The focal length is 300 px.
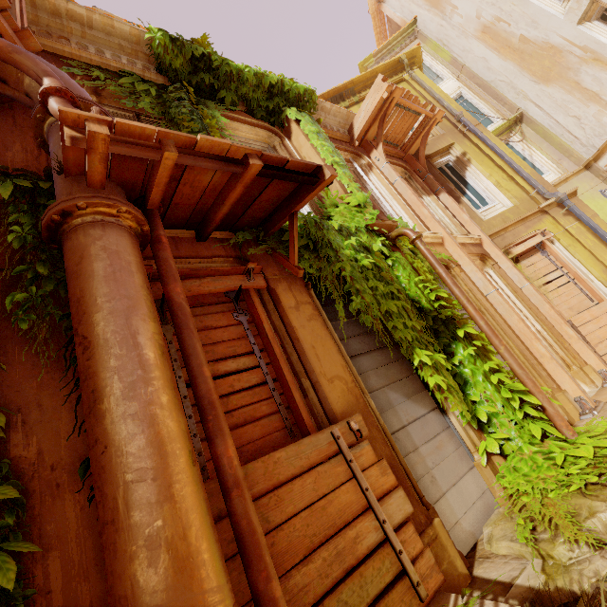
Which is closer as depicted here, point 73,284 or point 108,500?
point 108,500

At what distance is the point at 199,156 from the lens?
8.05 ft

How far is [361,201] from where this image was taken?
5820mm

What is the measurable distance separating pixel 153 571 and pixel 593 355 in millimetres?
9567

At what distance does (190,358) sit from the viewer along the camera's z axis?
224 centimetres

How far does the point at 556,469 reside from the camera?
11.4 ft

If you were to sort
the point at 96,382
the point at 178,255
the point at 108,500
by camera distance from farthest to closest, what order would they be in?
the point at 178,255, the point at 96,382, the point at 108,500

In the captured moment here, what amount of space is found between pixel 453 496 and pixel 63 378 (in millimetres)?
4245

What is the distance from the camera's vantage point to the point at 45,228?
2234 mm

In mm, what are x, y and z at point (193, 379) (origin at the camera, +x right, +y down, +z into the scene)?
(-792, 547, 2176)

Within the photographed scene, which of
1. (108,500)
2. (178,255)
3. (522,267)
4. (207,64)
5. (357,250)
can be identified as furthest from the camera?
(522,267)

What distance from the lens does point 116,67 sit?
536cm

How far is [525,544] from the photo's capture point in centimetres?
278

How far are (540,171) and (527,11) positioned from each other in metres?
5.92

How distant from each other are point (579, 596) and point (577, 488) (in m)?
1.28

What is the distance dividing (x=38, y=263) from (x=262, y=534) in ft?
8.15

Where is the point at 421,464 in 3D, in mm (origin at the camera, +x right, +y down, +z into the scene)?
(1457, 1983, 3744)

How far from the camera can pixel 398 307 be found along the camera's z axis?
15.1 ft

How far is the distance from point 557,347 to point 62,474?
9.56m

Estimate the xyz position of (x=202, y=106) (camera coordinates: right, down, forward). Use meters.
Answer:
(-1.97, -3.84, 5.92)

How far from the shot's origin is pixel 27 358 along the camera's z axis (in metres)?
2.11

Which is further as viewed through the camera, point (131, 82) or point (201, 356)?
point (131, 82)

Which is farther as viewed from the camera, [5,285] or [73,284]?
[5,285]
